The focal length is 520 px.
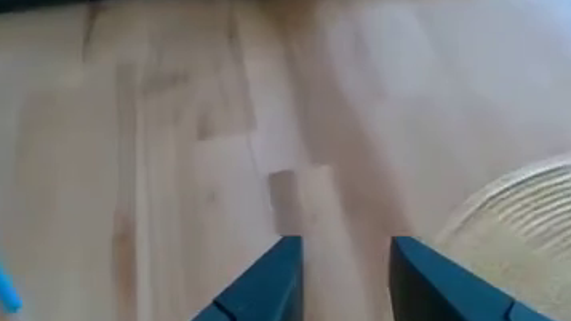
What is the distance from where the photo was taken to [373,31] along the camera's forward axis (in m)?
0.447

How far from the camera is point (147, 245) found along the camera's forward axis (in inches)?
13.05

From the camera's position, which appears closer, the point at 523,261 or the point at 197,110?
the point at 523,261

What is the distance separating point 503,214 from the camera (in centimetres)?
33.2

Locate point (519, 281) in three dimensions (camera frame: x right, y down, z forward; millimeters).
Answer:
(140, 73, 304)

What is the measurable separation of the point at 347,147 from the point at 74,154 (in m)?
0.196

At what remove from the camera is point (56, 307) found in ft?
1.014

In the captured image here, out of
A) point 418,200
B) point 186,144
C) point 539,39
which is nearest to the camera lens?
point 418,200

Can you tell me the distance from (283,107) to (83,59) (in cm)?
17.7

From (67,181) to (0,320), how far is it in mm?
100

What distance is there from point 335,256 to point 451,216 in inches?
3.22

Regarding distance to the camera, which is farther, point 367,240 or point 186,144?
point 186,144

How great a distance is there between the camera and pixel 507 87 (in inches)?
15.81

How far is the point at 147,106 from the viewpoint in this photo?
0.403 metres

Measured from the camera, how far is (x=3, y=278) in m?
0.320

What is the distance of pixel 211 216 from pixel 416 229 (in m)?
0.133

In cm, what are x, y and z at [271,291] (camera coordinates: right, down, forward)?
(-0.2, 2.0, 7.8)

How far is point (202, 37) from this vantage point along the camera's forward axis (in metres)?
0.450

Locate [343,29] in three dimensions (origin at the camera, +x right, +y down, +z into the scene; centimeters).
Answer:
(5.0, -11.3, 44.9)

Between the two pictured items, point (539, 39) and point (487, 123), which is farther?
point (539, 39)

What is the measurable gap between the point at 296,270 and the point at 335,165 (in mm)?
278

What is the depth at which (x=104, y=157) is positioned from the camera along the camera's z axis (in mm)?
376

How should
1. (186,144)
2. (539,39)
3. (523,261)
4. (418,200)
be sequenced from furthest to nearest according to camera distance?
(539,39)
(186,144)
(418,200)
(523,261)
